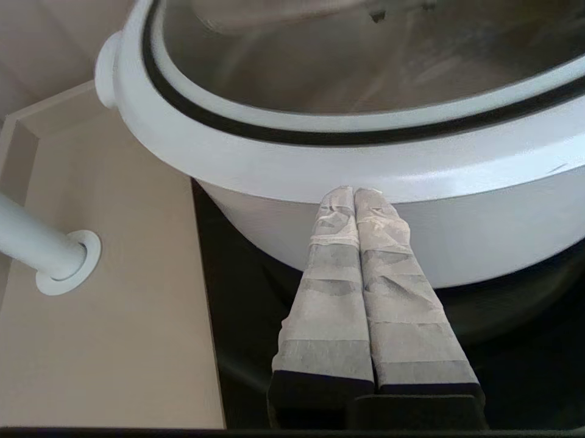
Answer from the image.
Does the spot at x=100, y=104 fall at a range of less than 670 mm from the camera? Yes.
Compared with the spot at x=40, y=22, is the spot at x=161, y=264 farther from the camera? No.
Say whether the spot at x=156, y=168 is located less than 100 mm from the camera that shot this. No.
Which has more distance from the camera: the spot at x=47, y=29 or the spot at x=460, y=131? The spot at x=47, y=29.
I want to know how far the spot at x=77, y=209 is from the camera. Around 369 mm.
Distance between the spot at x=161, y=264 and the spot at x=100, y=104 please Around 234 mm.
